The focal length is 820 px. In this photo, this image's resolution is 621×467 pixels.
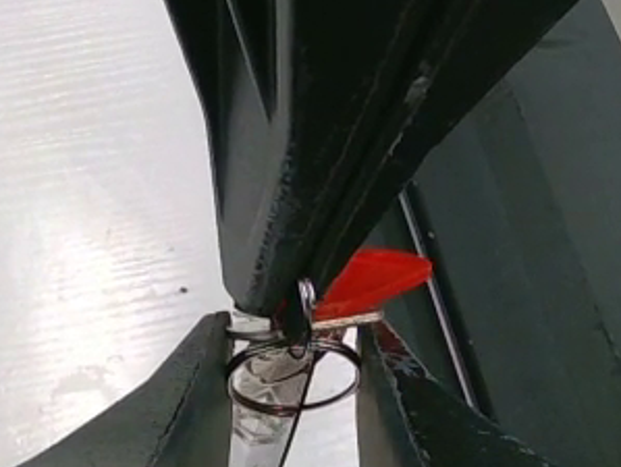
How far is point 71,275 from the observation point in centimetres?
32.2

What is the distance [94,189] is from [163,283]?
0.05 meters

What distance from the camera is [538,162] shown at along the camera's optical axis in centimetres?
37.7

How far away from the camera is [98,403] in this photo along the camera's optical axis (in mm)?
306

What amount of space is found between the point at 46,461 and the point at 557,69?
0.36 meters

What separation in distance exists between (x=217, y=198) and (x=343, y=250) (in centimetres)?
2.2

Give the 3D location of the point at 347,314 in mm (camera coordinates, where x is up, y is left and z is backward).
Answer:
(-15, -7, -148)

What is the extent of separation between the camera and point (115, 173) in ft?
1.12

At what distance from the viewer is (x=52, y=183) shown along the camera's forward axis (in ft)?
1.09

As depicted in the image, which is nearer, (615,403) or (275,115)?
(275,115)

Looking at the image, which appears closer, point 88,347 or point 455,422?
point 455,422

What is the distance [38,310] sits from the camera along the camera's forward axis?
31.4cm

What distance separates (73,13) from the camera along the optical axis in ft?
1.19

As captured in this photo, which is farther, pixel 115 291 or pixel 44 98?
pixel 44 98

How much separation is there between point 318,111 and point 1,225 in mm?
264

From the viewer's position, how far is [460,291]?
1.148ft

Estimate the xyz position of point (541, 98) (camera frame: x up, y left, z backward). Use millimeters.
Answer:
(64, -110, -389)

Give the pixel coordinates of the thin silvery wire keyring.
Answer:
(295, 376)
